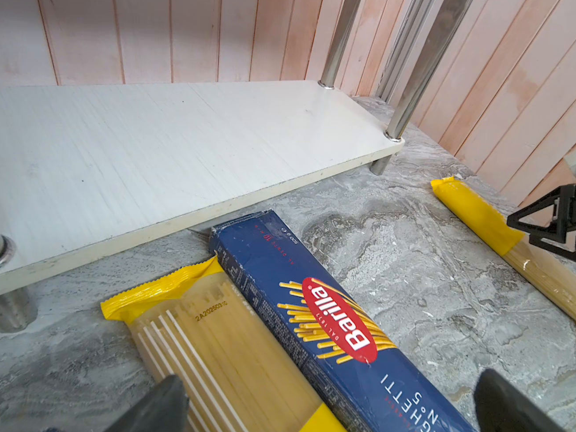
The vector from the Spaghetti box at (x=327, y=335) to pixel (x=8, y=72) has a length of 49 centimetres.
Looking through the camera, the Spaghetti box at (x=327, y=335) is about 23 centimetres away.
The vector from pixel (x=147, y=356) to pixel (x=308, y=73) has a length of 61 centimetres.
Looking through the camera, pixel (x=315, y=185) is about 43 centimetres away.
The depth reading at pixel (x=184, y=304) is 24 centimetres.
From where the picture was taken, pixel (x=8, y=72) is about 42 centimetres away.
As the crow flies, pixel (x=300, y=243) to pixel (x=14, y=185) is 21 centimetres.
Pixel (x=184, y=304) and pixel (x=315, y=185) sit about 25 centimetres from each other.
